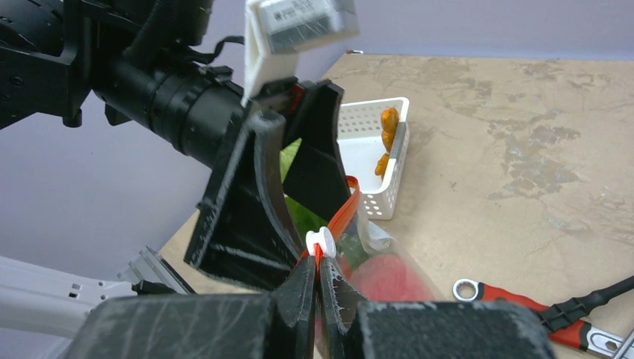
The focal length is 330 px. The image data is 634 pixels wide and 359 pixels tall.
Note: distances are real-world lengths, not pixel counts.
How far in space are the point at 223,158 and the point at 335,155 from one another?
0.113 metres

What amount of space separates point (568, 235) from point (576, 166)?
113 millimetres

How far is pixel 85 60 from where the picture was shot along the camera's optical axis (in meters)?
0.190

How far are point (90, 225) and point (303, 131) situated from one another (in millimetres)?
568

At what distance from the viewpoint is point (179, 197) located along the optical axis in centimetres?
72.1

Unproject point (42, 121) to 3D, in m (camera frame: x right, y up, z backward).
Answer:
(-0.454, 0.100, -0.518)

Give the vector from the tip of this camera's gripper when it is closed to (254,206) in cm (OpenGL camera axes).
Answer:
(-3.4, 2.4, -2.5)

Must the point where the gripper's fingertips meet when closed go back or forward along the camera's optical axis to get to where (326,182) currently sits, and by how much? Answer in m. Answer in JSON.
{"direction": "forward", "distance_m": 0.121}

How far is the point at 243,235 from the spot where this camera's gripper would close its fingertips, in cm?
5.5

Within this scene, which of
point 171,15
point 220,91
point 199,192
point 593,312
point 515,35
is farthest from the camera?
point 199,192

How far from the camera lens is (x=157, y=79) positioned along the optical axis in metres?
0.197

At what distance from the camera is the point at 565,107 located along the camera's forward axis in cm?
51.8

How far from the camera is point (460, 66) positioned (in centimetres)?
68.8

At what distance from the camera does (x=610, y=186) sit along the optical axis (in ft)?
1.357

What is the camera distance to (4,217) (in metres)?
0.518

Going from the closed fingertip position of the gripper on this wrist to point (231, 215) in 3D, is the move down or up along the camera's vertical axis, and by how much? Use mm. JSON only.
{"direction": "up", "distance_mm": 19}

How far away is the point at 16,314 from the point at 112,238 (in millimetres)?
348

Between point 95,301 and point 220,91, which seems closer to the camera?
point 220,91

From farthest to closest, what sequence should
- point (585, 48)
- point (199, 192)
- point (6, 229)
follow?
point (199, 192), point (585, 48), point (6, 229)

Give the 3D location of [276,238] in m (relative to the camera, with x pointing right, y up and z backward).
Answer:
(-0.025, -0.030, -0.177)

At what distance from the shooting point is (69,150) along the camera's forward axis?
555 millimetres

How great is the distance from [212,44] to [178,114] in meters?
0.558

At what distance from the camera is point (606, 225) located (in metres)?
0.387

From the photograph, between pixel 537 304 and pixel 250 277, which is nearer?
pixel 250 277

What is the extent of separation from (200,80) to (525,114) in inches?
21.33

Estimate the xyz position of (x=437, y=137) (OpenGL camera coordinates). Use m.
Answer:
(0.208, 0.083, -0.585)

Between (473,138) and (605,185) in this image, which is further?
(473,138)
